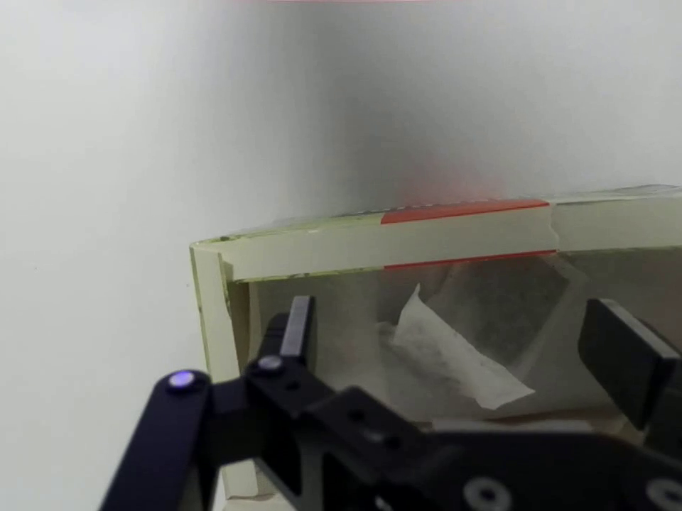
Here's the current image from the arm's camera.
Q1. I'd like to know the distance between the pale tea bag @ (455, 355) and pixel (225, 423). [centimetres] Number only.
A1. 17.8

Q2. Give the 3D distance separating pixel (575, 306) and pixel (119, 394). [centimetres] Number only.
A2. 33.8

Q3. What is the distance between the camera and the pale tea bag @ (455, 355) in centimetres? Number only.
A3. 26.7

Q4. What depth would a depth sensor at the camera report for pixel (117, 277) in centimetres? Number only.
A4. 39.4

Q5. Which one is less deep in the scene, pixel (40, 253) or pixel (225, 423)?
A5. pixel (225, 423)

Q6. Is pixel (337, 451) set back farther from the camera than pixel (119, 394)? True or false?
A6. False.

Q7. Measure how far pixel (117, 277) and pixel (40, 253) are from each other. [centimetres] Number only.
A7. 6.5

